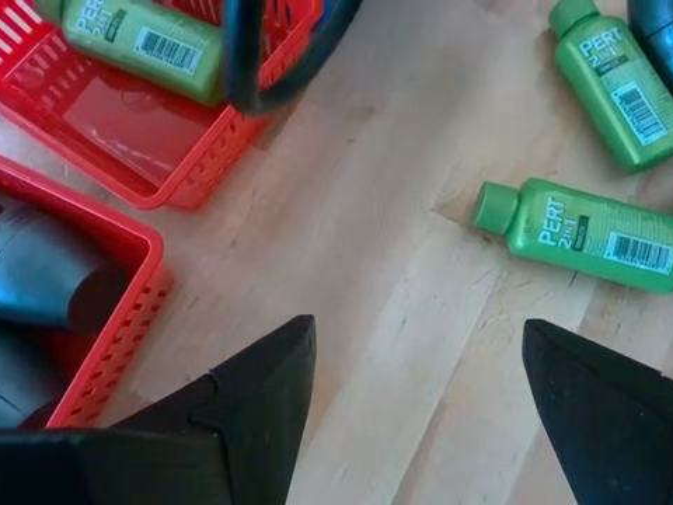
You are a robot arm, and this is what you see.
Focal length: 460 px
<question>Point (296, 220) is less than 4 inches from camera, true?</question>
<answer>Nope</answer>
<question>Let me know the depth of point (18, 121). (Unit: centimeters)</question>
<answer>Maybe 18.8 centimeters.</answer>
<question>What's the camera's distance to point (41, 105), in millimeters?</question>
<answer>It's 248 millimeters away.</answer>
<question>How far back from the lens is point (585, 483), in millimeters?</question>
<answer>Roughly 77 millimeters.</answer>
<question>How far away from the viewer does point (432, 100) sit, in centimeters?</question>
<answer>It's about 24.5 centimeters away.</answer>
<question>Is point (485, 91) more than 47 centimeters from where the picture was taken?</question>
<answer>Nope</answer>
